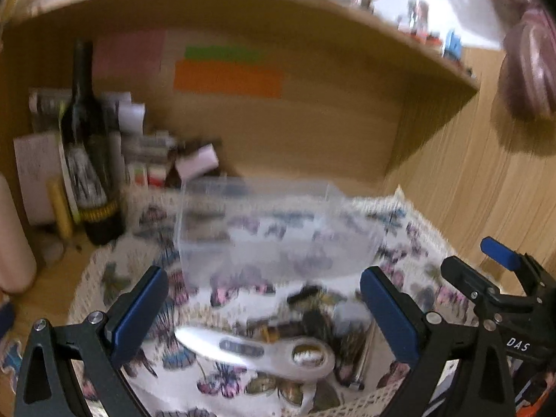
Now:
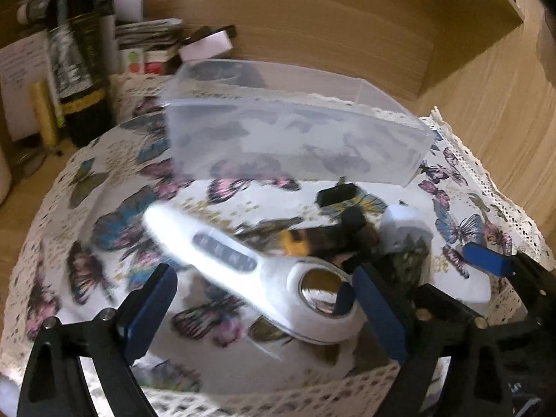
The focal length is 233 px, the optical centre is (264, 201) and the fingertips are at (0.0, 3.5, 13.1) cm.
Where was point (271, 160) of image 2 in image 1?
[254, 269]
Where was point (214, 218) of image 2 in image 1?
[217, 320]
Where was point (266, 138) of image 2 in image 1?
[249, 248]
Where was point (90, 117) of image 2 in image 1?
[105, 222]
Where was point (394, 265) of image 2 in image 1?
[341, 344]
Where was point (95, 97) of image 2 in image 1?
[110, 209]
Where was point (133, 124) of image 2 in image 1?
[143, 234]
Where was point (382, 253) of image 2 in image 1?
[333, 336]
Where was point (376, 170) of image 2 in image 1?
[337, 266]
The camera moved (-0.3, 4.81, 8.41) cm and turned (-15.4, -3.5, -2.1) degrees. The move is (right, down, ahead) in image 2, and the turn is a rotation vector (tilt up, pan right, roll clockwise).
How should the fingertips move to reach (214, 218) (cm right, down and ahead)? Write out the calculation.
Match in image 1: (217, 320)
Lens distortion: too large to triangulate
Estimated depth ≈ 16.9 cm
Right of the camera = (x − centre x) × depth / focal length = (214 − 264) × 16.9 / 233 = -3.6 cm
Down from the camera = (y − centre y) × depth / focal length = (218 − 201) × 16.9 / 233 = 1.2 cm
From the fingertips = (right, down, depth) − fingertips = (-3.6, 1.2, 16.9) − (0.0, 3.5, 13.1) = (-3.6, -2.3, 3.8) cm
Would the fingertips close on that exact spot? no
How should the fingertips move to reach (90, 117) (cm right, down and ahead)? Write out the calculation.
Match in image 1: (105, 222)
Lens distortion: too large to triangulate
Estimated depth ≈ 20.6 cm
Right of the camera ≈ -20.7 cm
Down from the camera ≈ -10.1 cm
From the fingertips = (right, down, depth) − fingertips = (-20.7, -10.1, 20.6) − (0.0, 3.5, 13.1) = (-20.7, -13.6, 7.5) cm
Would the fingertips close on that exact spot? no
